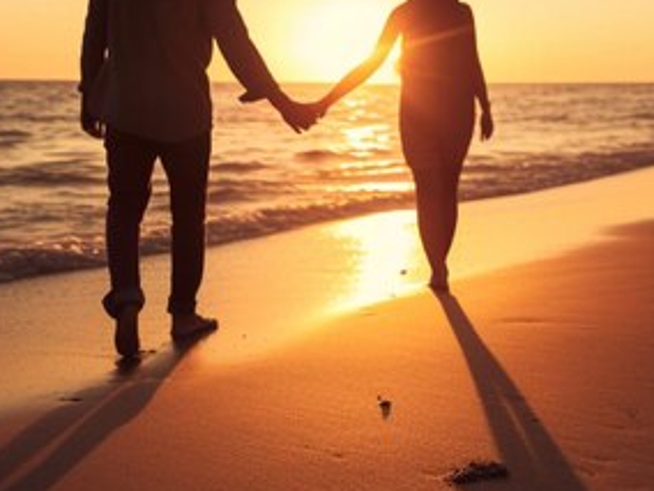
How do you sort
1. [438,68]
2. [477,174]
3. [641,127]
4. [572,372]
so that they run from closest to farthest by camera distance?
1. [572,372]
2. [438,68]
3. [477,174]
4. [641,127]

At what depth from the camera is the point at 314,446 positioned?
3.22 meters

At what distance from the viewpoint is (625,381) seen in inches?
151

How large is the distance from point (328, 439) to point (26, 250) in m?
4.99

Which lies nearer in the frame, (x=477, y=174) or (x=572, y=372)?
(x=572, y=372)

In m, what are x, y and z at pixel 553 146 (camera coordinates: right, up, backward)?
(5.07, 2.21, -22.12)

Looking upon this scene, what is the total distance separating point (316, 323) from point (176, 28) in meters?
1.64

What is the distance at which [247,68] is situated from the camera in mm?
5038

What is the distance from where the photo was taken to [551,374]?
13.3ft

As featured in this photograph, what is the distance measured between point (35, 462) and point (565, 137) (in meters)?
24.3

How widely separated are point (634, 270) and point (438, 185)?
140 cm

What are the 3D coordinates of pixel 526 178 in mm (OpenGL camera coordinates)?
(2870, 964, -14282)

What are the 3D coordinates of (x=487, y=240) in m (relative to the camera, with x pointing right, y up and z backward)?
(1.36, 0.04, -8.47)

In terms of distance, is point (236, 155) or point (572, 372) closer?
point (572, 372)

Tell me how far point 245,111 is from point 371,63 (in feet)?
144

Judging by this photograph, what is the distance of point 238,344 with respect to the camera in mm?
4826

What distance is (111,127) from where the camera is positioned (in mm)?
4762

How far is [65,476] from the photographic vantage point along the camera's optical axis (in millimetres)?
3050

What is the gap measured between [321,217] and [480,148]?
12089 millimetres

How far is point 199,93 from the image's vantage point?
485 cm

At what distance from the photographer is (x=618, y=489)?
2.74m

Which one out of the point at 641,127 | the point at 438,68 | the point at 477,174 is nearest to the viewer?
the point at 438,68

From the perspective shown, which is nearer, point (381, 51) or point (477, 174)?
point (381, 51)
